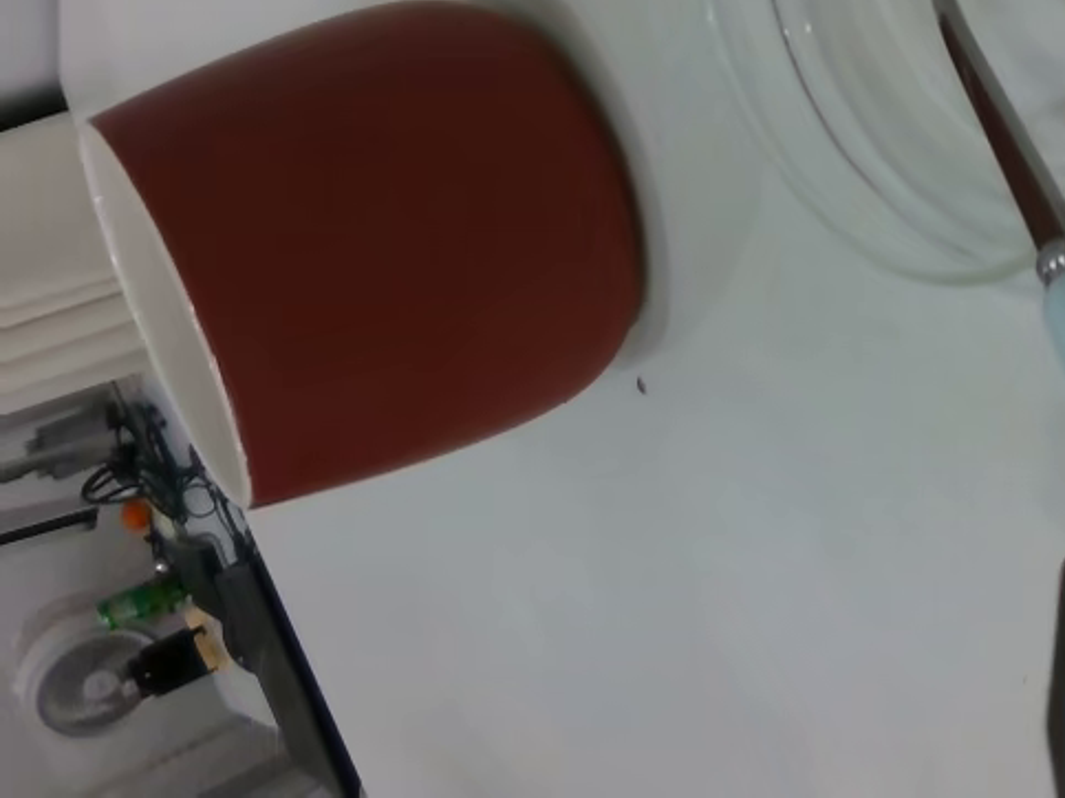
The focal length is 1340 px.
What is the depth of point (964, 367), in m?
0.20
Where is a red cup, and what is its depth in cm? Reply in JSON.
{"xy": [369, 219], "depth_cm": 24.2}
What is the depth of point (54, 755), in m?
2.60
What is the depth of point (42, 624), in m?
2.53
